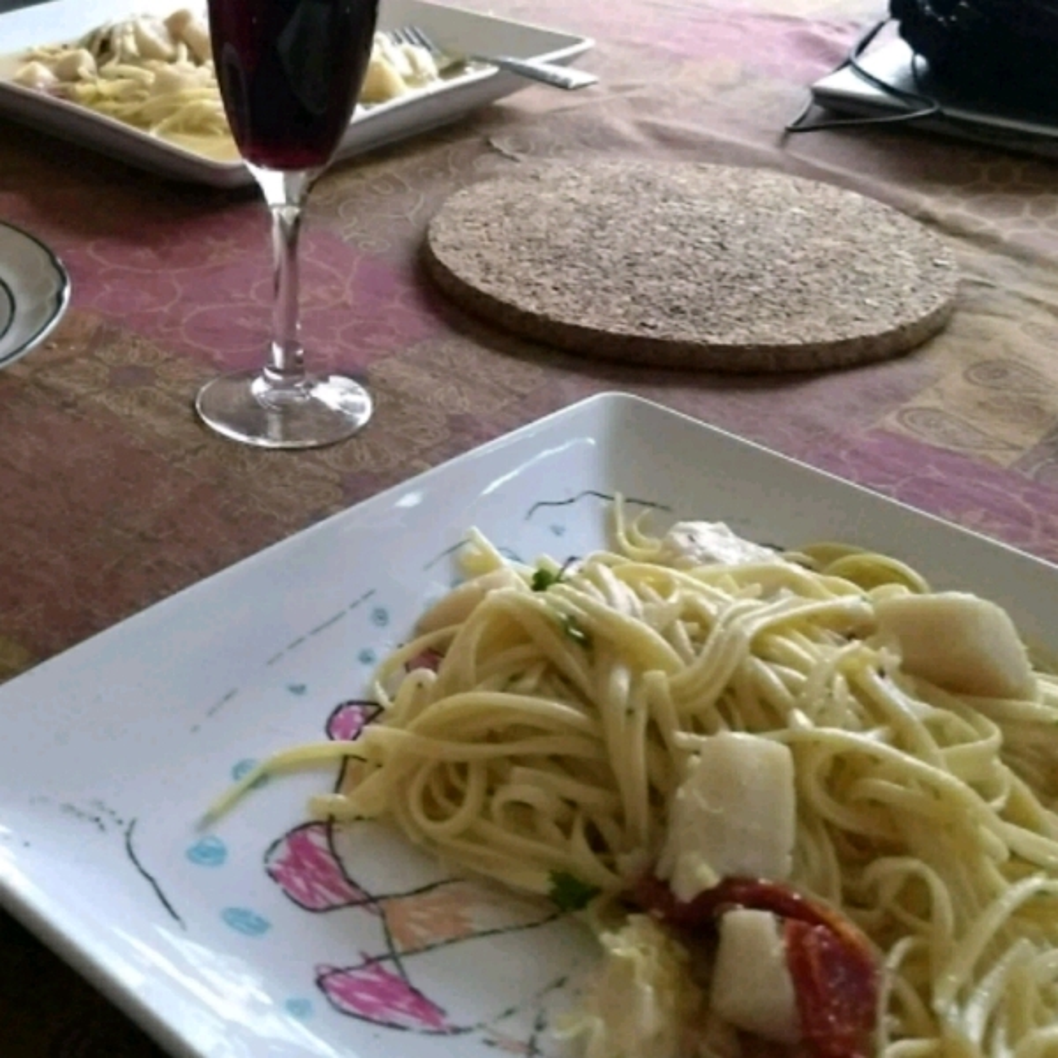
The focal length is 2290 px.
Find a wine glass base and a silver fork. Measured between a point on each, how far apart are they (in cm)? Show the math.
Wine glass base: at (284, 409), depth ~ 81.4 cm
Silver fork: at (499, 60), depth ~ 109.9 cm
Difference across the image ~ 19.6 cm
Depth difference = 109.9 - 81.4 = 28.5 cm
Distance = sqrt(difference across the image**2 + depth difference**2) = sqrt(19.6**2 + 28.5**2) = 34.6 cm
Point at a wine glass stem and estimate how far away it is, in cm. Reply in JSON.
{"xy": [284, 281], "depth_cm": 80.5}
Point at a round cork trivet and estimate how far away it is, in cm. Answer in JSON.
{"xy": [695, 267], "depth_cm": 93.0}
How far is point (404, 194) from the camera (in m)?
1.008
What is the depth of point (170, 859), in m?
0.614
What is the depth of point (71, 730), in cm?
63.3
